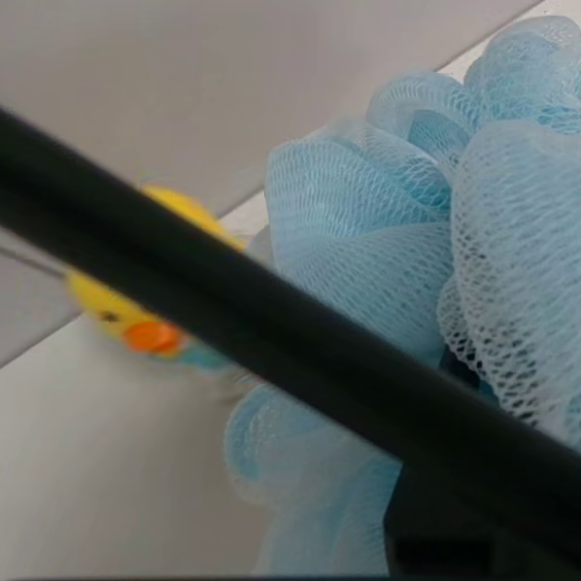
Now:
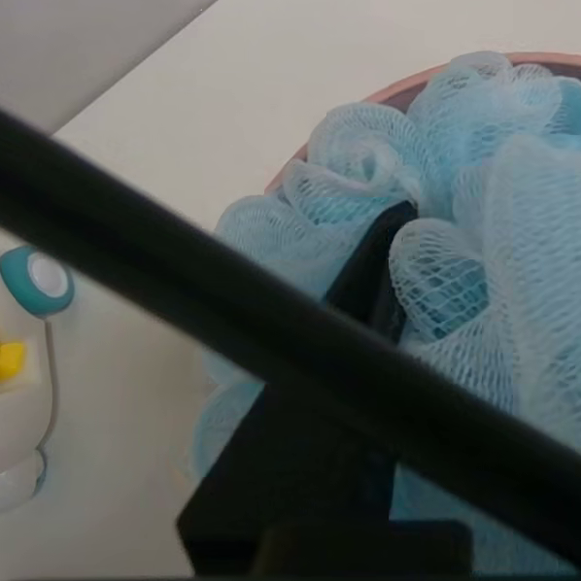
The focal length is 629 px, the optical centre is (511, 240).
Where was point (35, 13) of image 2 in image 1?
[318, 80]
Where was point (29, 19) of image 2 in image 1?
[313, 84]
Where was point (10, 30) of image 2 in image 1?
[301, 90]
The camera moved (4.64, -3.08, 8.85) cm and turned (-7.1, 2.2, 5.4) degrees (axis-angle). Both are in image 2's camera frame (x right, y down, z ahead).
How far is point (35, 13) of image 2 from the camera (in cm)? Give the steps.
In image 1: (318, 80)
Lens distortion: too large to triangulate
Estimated depth ≈ 21.7 cm
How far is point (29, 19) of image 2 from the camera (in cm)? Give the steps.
In image 1: (313, 84)
Lens distortion: too large to triangulate
Estimated depth ≈ 21.7 cm
